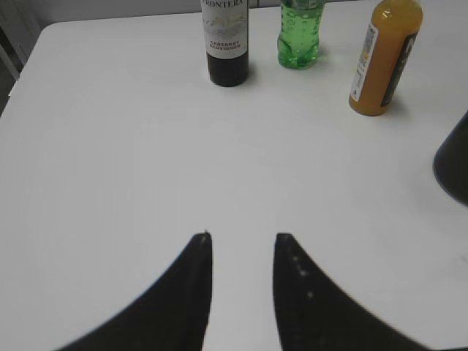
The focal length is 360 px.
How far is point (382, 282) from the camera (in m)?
0.341
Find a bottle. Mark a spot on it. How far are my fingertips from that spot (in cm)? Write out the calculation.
Where the fingertips would meet: pixel (242, 262), depth ~ 12.0 cm
Bottle: pixel (384, 58), depth ~ 42.2 cm
Ahead = object depth - fingertip depth = 42.2 - 12.0 = 30.2 cm
Right of the fingertips ~ 17.0 cm
Down from the fingertips ~ -15.7 cm
Straight-line distance = sqrt(ahead**2 + right**2 + down**2) = sqrt(30.2**2 + 17.0**2 + (-15.7)**2) = 38.0 cm
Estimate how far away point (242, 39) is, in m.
0.499
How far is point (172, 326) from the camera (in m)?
0.068
